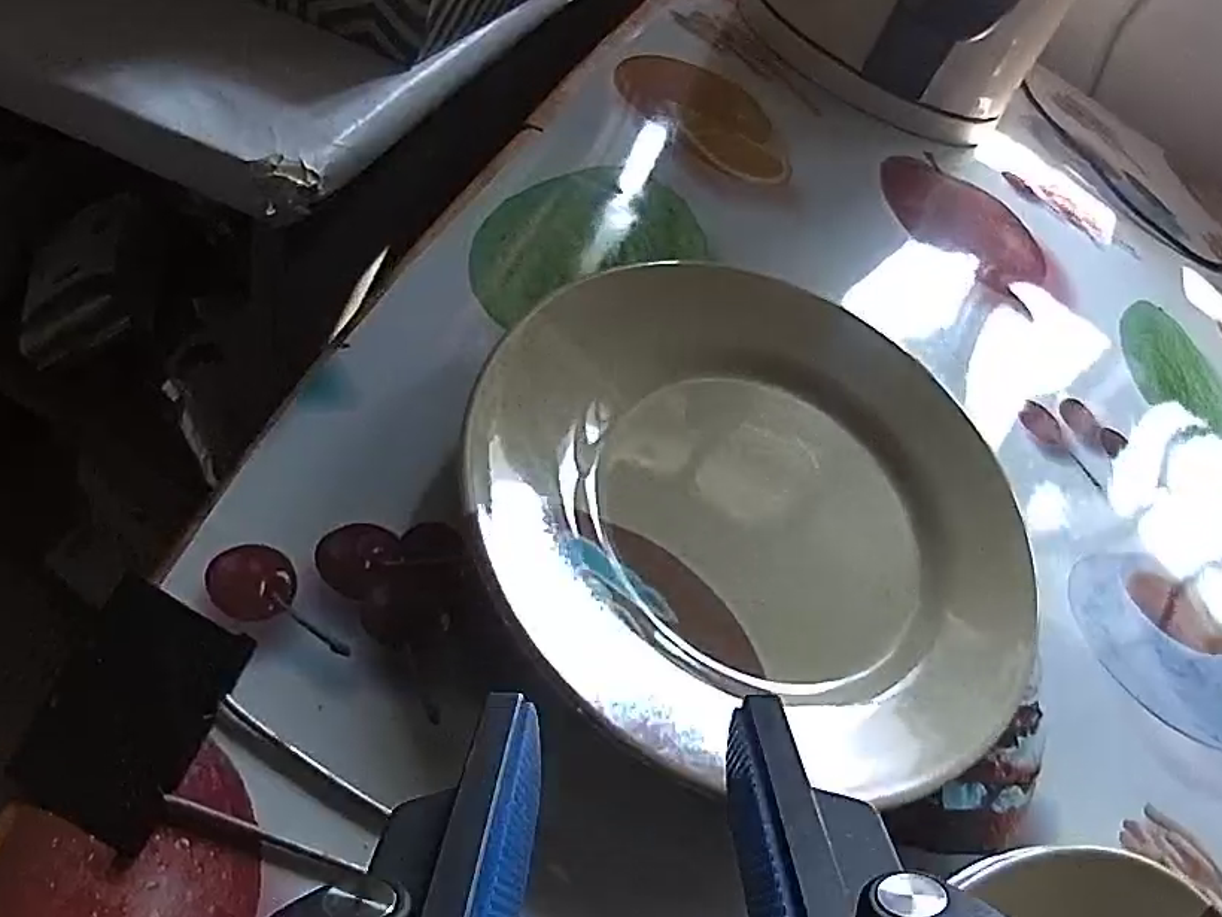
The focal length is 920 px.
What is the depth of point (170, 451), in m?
0.477
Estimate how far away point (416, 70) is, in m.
0.294
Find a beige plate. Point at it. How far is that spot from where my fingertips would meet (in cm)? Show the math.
Where the fingertips would meet: pixel (622, 730), depth ~ 13.1 cm
Beige plate: pixel (725, 495), depth ~ 21.7 cm
Forward = object depth - fingertip depth = 21.7 - 13.1 = 8.6 cm
Right of the fingertips ~ 2.4 cm
Down from the fingertips ~ -3.4 cm
Straight-line distance = sqrt(forward**2 + right**2 + down**2) = sqrt(8.6**2 + 2.4**2 + (-3.4)**2) = 9.6 cm
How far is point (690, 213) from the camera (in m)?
0.286
